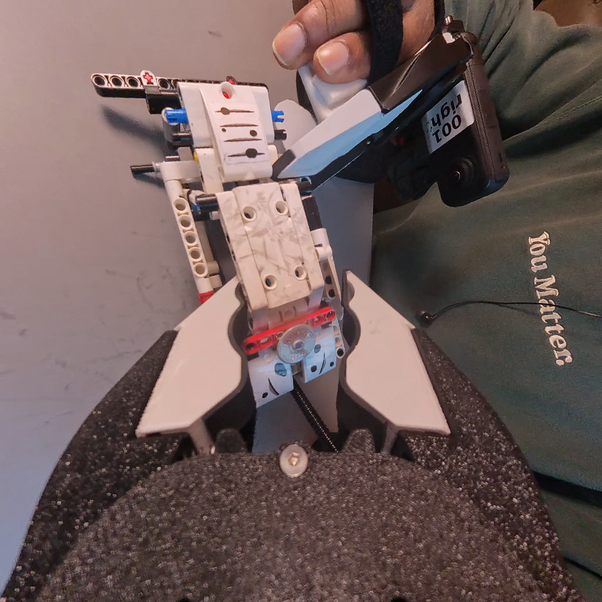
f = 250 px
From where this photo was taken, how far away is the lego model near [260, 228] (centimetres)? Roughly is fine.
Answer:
12 centimetres
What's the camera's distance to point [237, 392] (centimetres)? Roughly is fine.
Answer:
7 centimetres
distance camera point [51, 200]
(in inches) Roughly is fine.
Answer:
5 inches
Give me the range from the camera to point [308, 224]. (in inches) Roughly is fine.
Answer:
5 inches
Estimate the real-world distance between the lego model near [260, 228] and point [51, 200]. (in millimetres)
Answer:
113 millimetres
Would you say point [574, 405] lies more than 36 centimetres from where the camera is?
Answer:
nope
